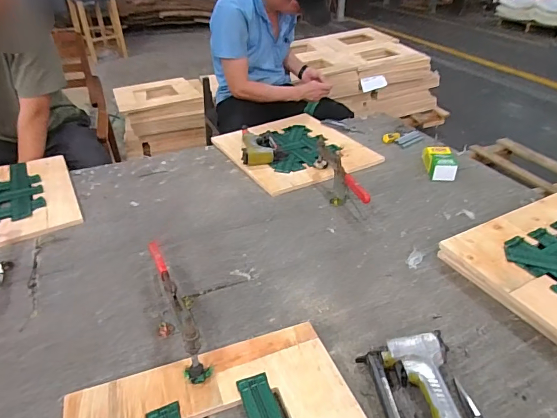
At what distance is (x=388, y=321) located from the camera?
70.5 centimetres

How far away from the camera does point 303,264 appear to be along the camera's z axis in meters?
0.834

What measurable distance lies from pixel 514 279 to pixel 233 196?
2.232ft

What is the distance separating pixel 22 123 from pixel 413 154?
3.960 feet

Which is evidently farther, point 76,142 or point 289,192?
point 76,142

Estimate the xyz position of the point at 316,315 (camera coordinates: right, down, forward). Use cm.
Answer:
(7.0, 19.8, 71.6)

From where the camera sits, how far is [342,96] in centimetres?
239.3

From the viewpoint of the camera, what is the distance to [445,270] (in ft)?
2.642

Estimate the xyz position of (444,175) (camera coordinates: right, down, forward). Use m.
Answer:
(0.465, -0.093, 1.105)

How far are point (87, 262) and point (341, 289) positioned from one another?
1.807ft

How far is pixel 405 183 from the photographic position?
3.678 feet

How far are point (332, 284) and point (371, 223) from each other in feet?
0.765

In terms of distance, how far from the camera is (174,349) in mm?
664

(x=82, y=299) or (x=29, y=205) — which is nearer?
(x=82, y=299)

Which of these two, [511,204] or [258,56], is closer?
[511,204]

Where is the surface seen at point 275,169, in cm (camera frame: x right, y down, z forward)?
(-0.7, -11.4, 116.4)

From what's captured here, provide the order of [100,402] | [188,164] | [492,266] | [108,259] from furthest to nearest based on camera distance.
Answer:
[188,164] → [108,259] → [492,266] → [100,402]

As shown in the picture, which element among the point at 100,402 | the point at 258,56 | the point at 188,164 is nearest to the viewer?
the point at 100,402

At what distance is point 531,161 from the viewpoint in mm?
2096

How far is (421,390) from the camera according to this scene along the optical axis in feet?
1.868

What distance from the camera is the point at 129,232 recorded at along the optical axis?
3.070ft

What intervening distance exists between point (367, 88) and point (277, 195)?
1487mm

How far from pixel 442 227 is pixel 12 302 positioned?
3.087 ft
